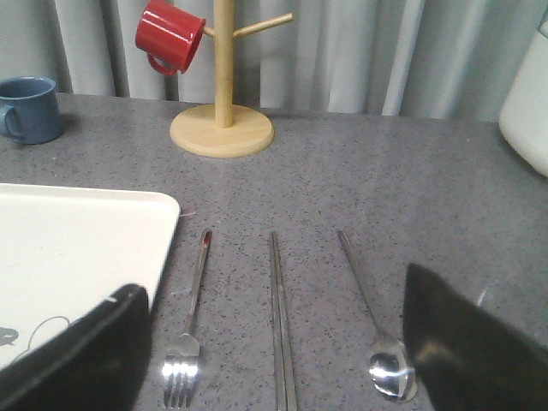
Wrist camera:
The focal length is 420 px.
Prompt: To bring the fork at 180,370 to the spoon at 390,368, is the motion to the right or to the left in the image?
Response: right

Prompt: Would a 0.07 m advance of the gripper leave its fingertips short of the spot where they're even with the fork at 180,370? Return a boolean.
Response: true

